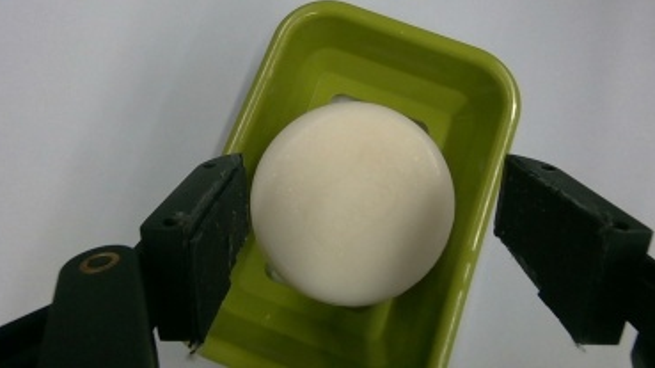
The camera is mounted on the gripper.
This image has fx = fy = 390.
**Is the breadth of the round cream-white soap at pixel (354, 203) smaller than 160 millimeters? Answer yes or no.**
Yes

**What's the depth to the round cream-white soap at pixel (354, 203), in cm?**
11.8 centimeters

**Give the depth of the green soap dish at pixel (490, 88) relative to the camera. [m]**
0.142 meters

